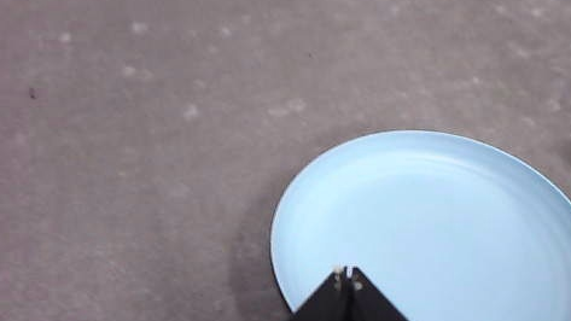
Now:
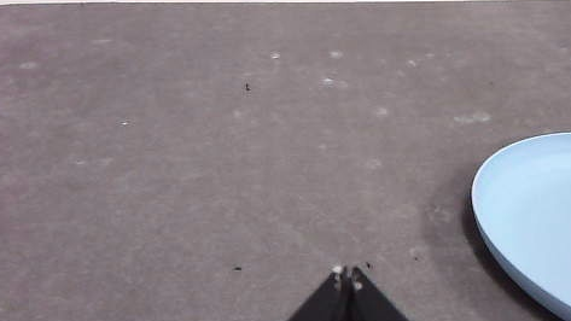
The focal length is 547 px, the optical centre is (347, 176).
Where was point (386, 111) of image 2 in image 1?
[196, 110]
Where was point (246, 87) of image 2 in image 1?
[31, 94]
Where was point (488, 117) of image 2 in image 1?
[303, 105]
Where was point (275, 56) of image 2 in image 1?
[66, 39]
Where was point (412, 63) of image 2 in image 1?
[226, 33]
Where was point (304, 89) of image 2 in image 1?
[102, 89]
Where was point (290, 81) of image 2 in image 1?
[84, 77]
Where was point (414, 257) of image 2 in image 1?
[219, 311]
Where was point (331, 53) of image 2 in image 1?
[133, 27]
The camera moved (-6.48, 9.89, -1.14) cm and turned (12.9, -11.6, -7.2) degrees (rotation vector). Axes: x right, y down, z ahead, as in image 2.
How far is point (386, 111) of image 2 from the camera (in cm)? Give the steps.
Same point in image 1: (196, 110)
Lens distortion: small
Without the rotation = (196, 110) rotated by (-12.9, 11.6, 7.2) degrees = (312, 223)
Parallax in y = 223 - 111 = 112 px
Pixels from centre = 223 - 176 = 47 px
Depth = (focal length * move down - pixels from centre * move ahead) / parallax = (547 * 9.89 - 47 * (-1.14)) / 112 = (5409.83 - (-53.58)) / 112 = 5463.41 / 112 = 48.8 cm
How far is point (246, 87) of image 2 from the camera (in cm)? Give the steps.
Same point in image 1: (31, 94)
Lens distortion: small
Without the rotation = (31, 94) rotated by (-12.9, 11.6, 7.2) degrees = (172, 191)
Parallax in y = 191 - 87 = 104 px
Pixels from centre = 191 - 176 = 15 px
Depth = (focal length * move down - pixels from centre * move ahead) / parallax = (547 * 9.89 - 15 * (-1.14)) / 104 = (5409.83 - (-17.1)) / 104 = 5426.93 / 104 = 52.2 cm
